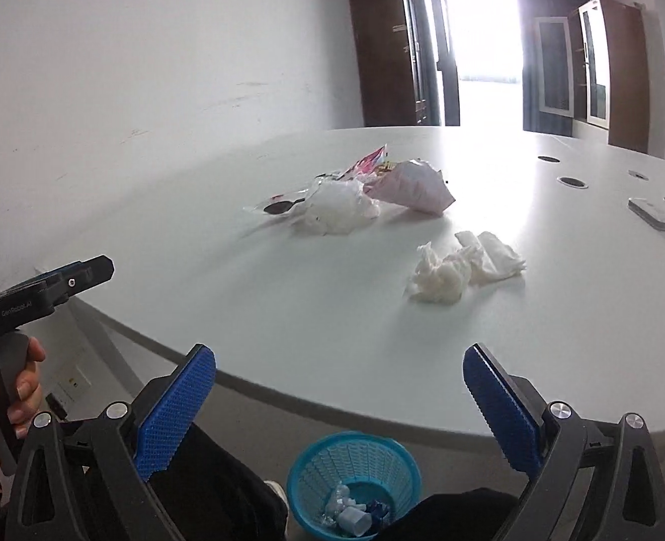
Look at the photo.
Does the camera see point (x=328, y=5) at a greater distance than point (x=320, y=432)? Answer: Yep
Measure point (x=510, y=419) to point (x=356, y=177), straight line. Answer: Around 0.368m
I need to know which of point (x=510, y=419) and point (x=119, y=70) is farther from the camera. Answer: Point (x=119, y=70)
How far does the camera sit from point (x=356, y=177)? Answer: Around 0.400m
